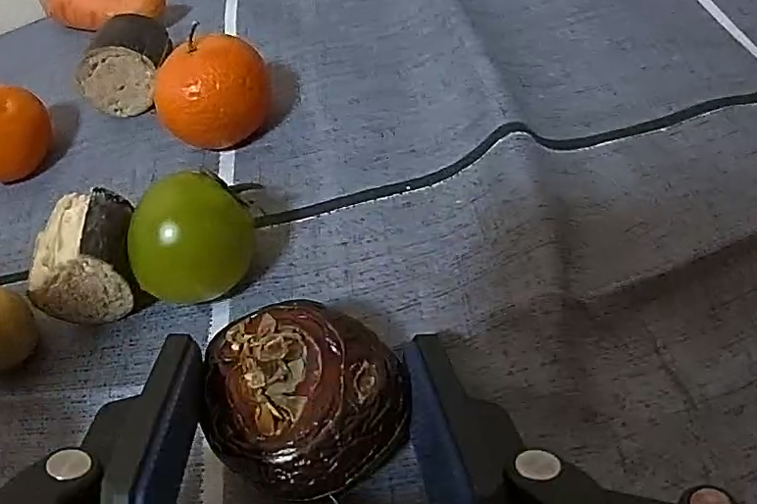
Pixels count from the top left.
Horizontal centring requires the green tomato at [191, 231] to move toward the right.
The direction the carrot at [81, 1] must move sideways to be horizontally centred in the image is right.
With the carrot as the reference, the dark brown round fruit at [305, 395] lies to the right in the picture.
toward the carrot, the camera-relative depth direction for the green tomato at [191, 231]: farther
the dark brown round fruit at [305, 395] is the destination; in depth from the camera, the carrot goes closer
